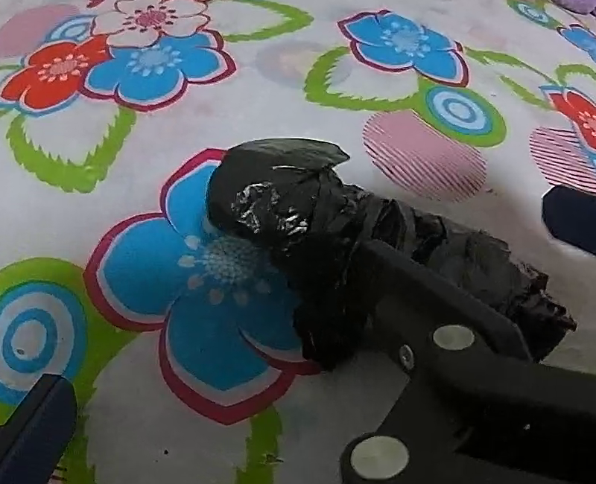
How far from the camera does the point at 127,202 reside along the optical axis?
0.500 feet

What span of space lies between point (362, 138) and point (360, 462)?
15.2 centimetres

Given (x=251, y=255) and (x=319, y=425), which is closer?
(x=319, y=425)

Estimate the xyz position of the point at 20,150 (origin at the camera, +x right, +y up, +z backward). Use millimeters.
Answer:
(-114, 39, -163)

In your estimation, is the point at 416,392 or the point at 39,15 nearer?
the point at 416,392

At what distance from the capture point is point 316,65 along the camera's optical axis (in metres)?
0.219

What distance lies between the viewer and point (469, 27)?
0.280m

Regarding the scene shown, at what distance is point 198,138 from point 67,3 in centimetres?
18.2

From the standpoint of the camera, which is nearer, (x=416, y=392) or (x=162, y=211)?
(x=416, y=392)

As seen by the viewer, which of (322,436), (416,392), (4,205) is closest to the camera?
(416,392)

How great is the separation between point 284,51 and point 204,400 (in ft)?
0.592

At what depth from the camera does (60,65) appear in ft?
0.665

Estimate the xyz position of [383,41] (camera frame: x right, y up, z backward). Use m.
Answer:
(0.051, 0.116, -0.245)

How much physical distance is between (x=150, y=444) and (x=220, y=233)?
71mm

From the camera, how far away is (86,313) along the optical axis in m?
0.125

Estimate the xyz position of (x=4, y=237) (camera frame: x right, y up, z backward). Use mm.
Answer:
(-102, 2, -137)

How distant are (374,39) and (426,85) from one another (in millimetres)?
48

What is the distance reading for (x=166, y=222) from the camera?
0.149 metres

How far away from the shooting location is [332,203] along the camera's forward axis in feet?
0.380

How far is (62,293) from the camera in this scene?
12.8 cm

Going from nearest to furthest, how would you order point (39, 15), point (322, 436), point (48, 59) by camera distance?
point (322, 436) → point (48, 59) → point (39, 15)

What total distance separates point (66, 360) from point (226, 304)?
0.050 metres

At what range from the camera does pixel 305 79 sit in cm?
21.0
